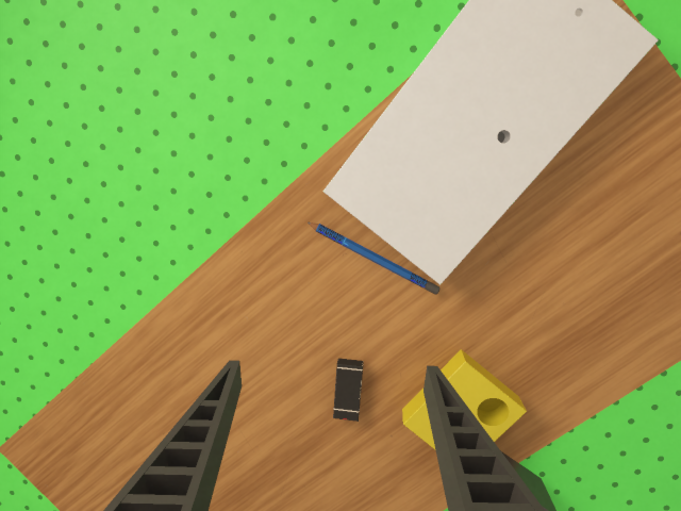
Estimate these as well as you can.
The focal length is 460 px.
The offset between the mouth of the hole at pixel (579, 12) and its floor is 0.3 cm.
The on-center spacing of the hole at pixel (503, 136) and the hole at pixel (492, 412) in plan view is 21.4 cm.
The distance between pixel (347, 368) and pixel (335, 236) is 11.2 cm.
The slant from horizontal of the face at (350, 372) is 1°.
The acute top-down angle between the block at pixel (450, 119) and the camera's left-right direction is 52°.
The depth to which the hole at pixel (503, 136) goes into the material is 1.6 cm.
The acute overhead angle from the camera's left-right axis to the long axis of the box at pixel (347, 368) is 86°.
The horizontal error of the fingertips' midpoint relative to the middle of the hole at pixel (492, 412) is 16.9 cm.
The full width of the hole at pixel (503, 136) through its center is 0.9 cm.
